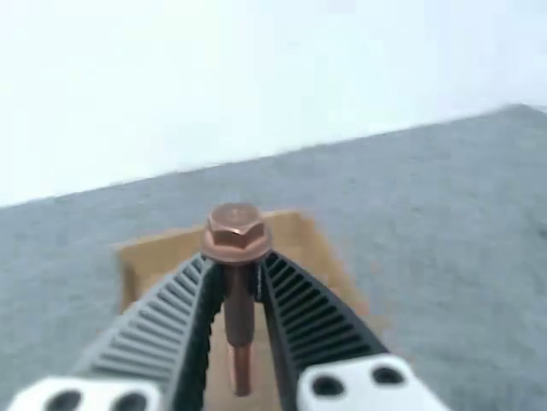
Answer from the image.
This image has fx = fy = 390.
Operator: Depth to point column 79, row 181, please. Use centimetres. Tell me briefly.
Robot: 37.0 cm or so.
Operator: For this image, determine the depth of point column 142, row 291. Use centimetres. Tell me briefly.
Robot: 28.7 cm.
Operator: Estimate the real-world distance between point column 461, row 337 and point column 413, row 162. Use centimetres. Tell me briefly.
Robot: They're about 23.2 cm apart.
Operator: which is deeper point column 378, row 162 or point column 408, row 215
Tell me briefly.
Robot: Point column 378, row 162.
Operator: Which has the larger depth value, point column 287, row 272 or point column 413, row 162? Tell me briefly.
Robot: Point column 413, row 162.
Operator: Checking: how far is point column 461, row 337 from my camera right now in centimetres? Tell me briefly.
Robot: It's roughly 29.4 cm from the lens.
